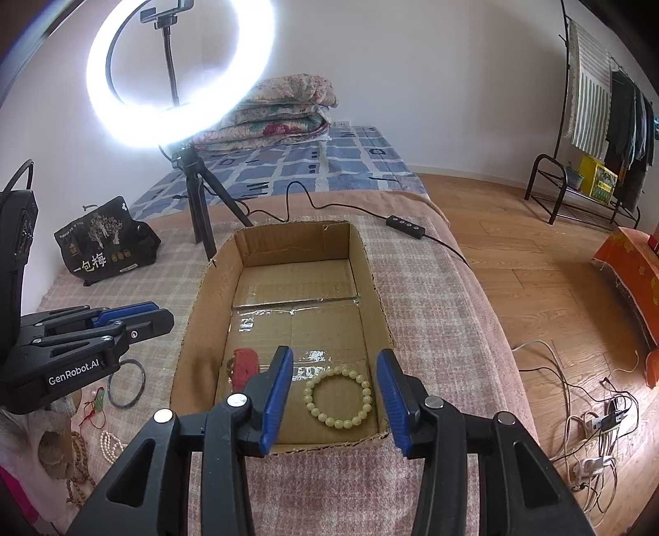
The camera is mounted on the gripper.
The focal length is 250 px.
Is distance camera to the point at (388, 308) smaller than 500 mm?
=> yes
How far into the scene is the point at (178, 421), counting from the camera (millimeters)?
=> 63 mm
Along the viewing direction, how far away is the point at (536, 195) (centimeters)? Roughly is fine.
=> 136 cm
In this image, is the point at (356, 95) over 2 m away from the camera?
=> no
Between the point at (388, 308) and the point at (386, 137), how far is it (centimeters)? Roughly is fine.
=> 148 cm
